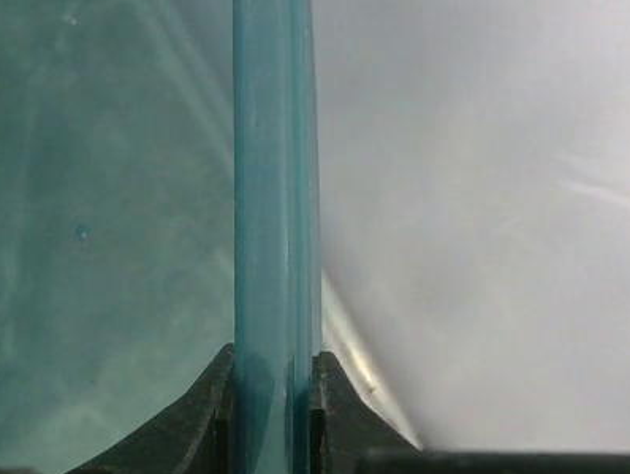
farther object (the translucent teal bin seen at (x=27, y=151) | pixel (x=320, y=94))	pixel (x=320, y=94)
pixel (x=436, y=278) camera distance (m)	0.430
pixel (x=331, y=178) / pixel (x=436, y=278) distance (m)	0.103
